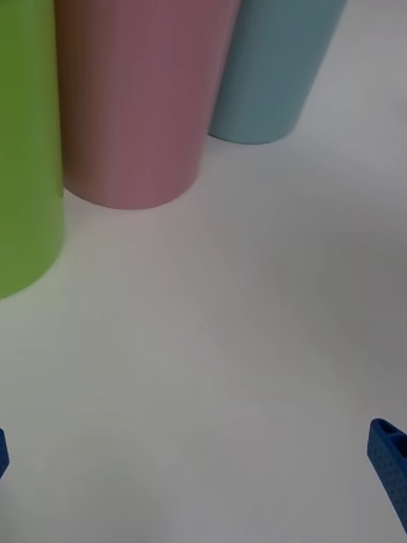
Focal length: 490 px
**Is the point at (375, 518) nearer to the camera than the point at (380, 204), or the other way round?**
The point at (375, 518).

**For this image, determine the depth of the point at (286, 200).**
49.5cm.

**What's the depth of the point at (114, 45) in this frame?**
32.4cm.

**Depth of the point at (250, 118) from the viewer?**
51.3cm.

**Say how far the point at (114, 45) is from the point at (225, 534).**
32.3cm.

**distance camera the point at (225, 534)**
29.6cm.

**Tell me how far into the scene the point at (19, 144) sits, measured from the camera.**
28.4cm.

